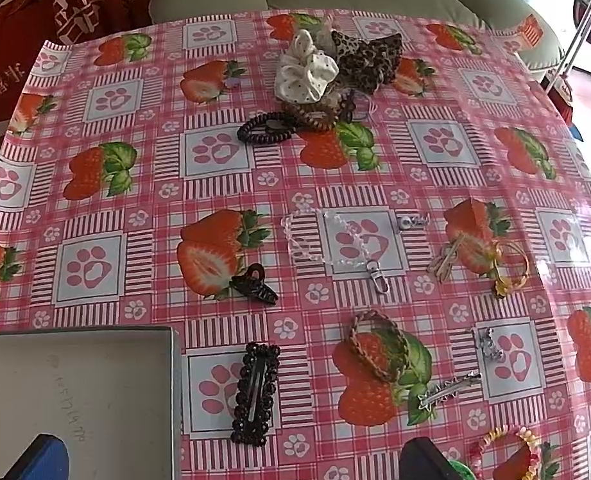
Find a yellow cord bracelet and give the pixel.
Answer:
[510, 267]

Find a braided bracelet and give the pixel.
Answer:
(378, 338)

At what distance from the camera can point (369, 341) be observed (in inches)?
12.17

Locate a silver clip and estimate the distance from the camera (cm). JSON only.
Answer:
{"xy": [449, 390], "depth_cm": 29.3}

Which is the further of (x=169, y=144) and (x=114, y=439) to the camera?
(x=169, y=144)

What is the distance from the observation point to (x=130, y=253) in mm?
338

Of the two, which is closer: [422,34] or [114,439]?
[114,439]

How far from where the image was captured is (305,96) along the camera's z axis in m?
0.420

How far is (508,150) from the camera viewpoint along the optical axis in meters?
0.430

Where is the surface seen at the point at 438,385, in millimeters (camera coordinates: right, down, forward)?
(121, 112, 295)

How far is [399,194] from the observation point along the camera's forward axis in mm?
383

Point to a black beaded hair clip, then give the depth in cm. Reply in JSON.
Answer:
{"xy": [256, 392], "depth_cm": 27.7}

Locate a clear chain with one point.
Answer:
(329, 244)

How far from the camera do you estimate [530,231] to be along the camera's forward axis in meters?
0.373

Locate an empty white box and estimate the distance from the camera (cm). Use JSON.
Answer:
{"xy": [74, 399], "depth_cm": 26.3}

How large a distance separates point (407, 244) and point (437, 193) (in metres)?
0.076

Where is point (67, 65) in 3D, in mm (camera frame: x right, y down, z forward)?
(-318, -281, 481)

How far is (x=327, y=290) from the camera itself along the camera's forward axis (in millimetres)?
329

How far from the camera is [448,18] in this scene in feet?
2.421

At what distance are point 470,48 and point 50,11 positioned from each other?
926 millimetres

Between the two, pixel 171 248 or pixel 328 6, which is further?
pixel 328 6

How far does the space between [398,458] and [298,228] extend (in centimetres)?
21.3

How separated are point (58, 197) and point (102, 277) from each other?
4.81 inches
